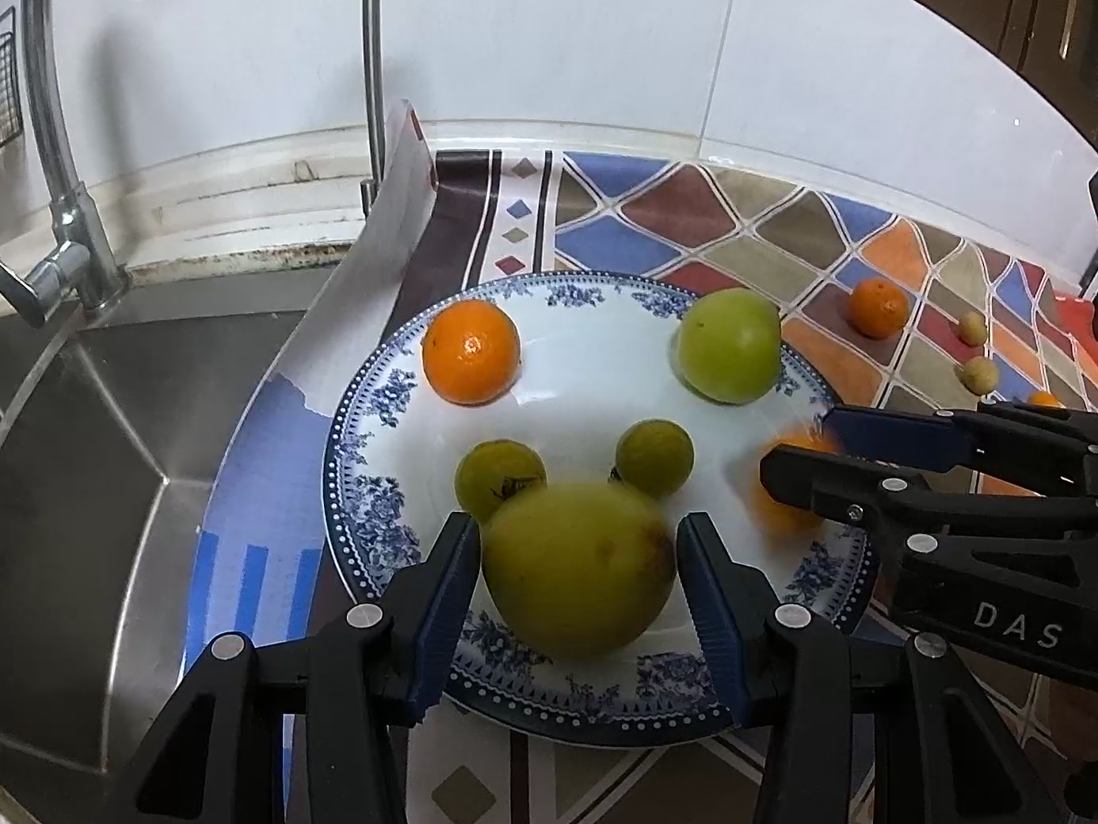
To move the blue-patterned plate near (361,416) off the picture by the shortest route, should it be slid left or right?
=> left
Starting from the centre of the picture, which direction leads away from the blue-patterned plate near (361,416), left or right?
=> right
